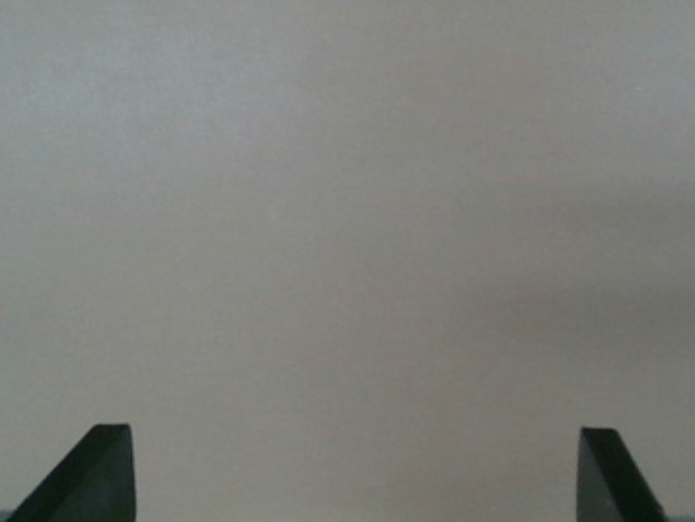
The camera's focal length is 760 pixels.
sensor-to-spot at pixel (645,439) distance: 62.6 cm
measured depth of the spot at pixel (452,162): 59.7 cm
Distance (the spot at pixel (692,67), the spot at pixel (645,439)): 30.9 cm
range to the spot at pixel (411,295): 61.7 cm
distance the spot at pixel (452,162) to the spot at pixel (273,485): 30.6 cm
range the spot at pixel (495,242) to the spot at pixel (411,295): 8.0 cm
